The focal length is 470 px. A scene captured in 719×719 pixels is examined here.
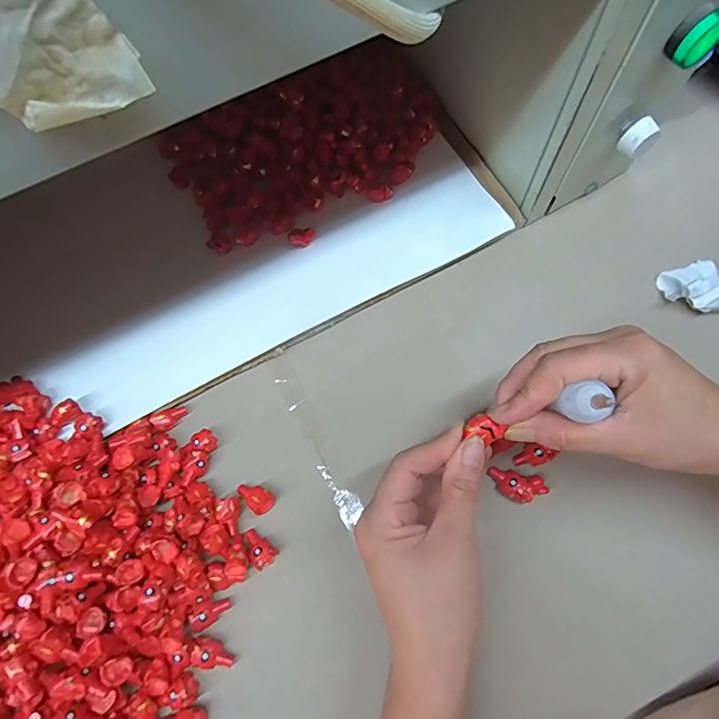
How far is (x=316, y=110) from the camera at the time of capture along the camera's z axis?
394mm

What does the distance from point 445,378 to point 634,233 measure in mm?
216

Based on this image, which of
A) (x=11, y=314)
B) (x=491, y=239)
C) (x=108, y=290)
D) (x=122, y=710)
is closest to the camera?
(x=122, y=710)

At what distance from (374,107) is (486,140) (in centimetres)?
10.3

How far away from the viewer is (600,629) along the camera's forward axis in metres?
0.297

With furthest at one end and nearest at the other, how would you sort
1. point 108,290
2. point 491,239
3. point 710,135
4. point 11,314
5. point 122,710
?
1. point 108,290
2. point 11,314
3. point 710,135
4. point 491,239
5. point 122,710

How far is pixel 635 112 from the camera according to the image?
33.5 cm

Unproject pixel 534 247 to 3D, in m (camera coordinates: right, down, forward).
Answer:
(0.147, -0.094, 0.398)

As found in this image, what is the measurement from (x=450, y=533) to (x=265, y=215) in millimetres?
277

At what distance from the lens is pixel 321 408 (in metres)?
0.354

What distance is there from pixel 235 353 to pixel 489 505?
0.708ft

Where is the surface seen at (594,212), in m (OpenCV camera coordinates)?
(0.202, -0.126, 0.406)

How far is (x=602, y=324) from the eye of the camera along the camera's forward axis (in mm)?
397

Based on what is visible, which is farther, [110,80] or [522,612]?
[522,612]

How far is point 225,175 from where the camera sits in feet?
1.302

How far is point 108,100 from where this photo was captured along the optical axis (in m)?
0.146

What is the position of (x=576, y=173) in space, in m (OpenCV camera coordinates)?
(0.179, -0.153, 0.391)

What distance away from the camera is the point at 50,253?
52.8 centimetres

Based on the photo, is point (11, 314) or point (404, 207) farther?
point (11, 314)

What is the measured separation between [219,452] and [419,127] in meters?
0.314

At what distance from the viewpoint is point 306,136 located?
39.4cm

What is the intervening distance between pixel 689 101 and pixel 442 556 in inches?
17.83

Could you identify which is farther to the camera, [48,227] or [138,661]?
[48,227]
